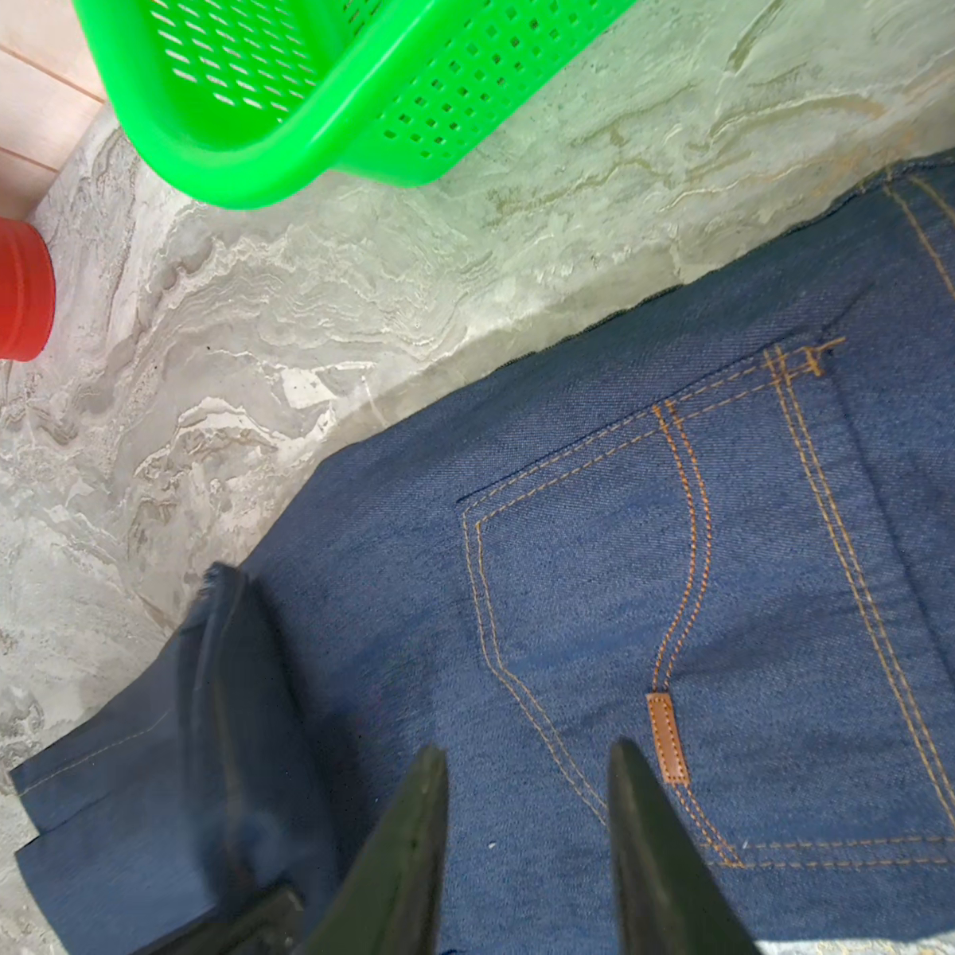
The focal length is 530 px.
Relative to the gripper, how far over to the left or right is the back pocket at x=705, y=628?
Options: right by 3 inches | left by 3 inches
right by 3 inches

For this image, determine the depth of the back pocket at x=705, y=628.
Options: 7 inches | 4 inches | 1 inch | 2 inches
7 inches

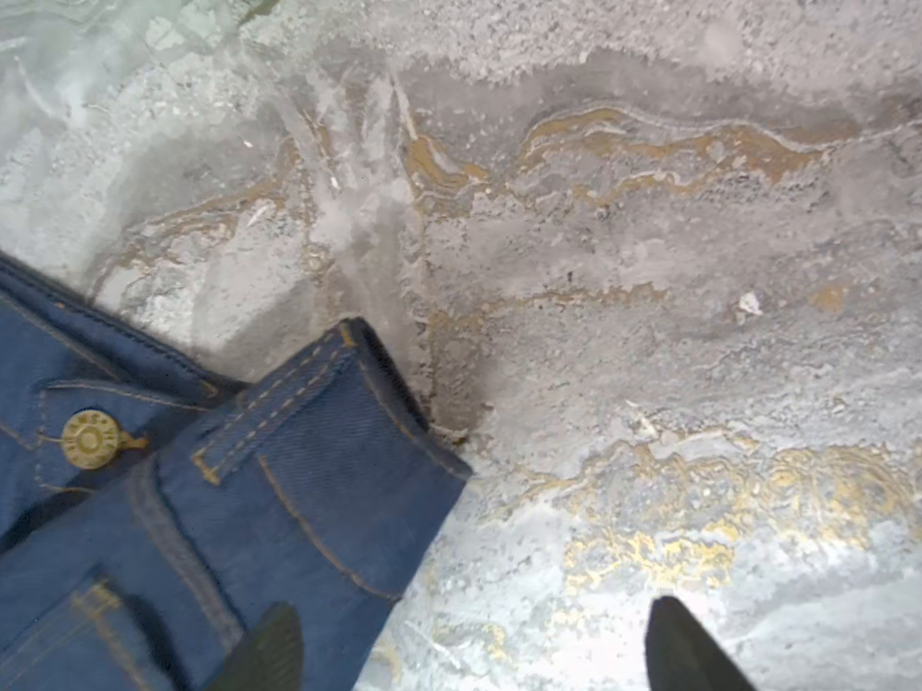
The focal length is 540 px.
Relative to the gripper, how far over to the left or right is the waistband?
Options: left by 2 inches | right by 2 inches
left by 2 inches

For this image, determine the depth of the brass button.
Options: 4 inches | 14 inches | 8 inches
8 inches

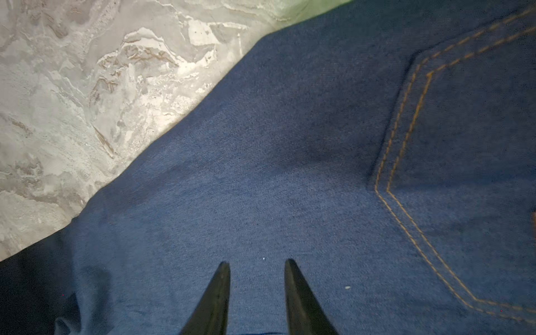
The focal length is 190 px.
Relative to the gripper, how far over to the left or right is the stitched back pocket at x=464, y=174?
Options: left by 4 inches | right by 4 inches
right by 4 inches

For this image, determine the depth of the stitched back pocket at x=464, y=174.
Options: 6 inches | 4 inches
4 inches

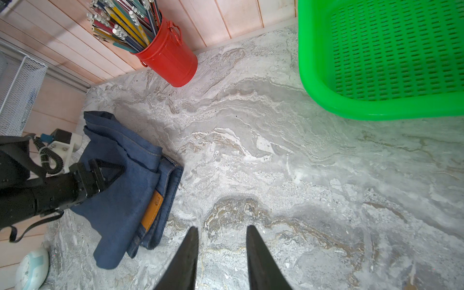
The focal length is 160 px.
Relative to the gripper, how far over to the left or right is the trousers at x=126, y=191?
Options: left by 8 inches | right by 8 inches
left by 8 inches

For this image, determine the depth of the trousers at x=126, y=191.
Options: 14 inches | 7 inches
14 inches

